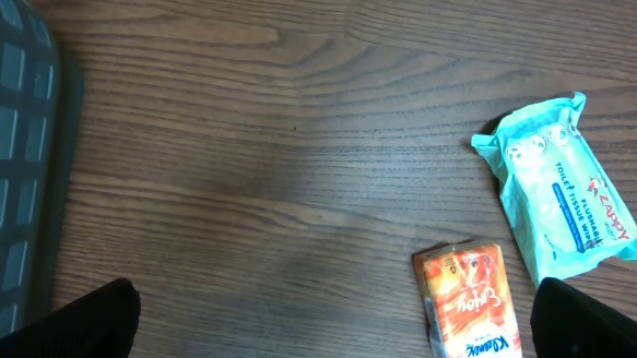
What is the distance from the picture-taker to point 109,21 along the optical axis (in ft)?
0.842

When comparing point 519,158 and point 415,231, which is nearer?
point 519,158

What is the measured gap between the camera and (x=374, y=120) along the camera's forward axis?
10.02 inches

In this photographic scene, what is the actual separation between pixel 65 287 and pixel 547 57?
0.387m

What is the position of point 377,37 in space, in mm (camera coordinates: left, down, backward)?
(-43, -103, -256)

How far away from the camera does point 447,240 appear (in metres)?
0.253

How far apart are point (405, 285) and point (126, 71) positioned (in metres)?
0.253

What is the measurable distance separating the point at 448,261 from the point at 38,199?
25.6 centimetres

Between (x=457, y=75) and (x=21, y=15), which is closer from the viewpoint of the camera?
(x=21, y=15)

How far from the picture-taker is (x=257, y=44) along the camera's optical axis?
0.840 ft

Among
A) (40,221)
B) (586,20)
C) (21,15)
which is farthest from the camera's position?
(586,20)

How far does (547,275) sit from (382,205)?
11.6 centimetres

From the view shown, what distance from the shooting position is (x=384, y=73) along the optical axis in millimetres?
255

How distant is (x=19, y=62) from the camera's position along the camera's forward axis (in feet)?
0.600

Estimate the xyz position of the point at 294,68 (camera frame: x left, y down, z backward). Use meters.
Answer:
(0.017, -0.080, -0.256)

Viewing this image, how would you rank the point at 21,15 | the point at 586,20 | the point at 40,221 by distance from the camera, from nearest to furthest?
the point at 21,15 < the point at 40,221 < the point at 586,20

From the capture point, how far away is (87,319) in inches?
2.88

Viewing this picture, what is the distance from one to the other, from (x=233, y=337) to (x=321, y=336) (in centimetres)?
6.3

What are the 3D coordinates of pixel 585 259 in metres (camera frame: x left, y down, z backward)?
(-0.174, 0.052, -0.226)

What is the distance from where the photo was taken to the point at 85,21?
0.842 feet

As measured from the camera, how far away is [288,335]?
0.253m

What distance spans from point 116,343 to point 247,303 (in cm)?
17.6
